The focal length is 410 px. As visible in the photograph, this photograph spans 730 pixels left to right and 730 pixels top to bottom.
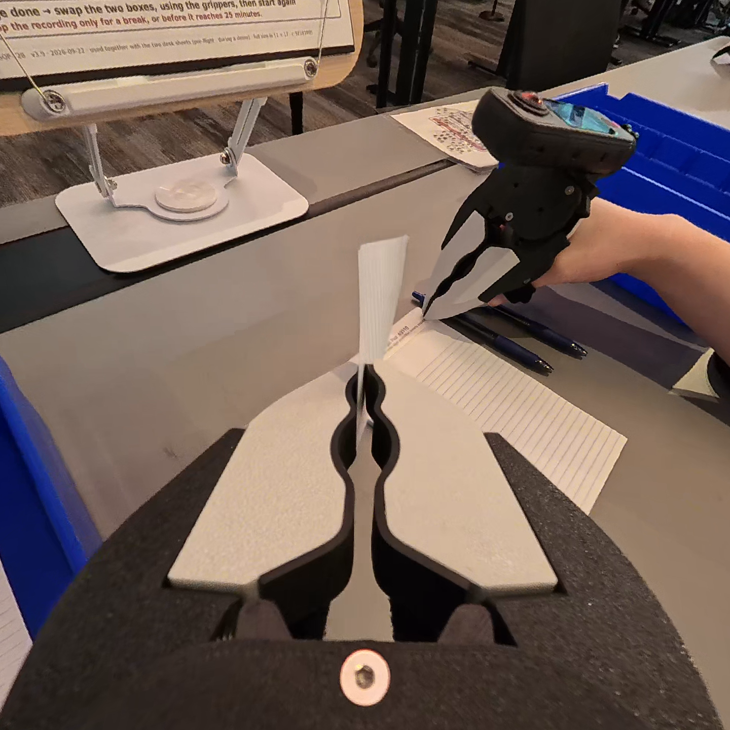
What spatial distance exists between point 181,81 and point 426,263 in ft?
0.823

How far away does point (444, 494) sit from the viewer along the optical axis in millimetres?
78

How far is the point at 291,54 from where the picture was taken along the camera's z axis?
354mm

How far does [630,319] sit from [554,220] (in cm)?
18.4

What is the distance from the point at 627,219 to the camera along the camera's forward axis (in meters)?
0.315

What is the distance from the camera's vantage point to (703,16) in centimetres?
449.8

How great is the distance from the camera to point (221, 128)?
7.375ft

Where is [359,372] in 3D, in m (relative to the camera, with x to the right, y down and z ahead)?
(-0.001, 0.003, 0.122)

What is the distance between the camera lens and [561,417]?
31.9 centimetres

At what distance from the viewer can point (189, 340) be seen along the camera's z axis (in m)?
0.339

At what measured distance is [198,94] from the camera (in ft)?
1.029

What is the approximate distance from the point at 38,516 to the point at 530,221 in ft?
1.223

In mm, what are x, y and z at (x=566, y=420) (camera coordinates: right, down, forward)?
(161, 45, 318)

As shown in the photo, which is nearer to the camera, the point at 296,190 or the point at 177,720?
the point at 177,720

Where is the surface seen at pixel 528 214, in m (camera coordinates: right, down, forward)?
(0.121, -0.108, 0.303)

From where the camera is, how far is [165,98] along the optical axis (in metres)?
0.305

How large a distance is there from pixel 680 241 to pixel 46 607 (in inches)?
18.52

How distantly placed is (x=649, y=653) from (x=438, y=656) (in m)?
0.030

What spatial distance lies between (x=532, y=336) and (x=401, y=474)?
0.334m
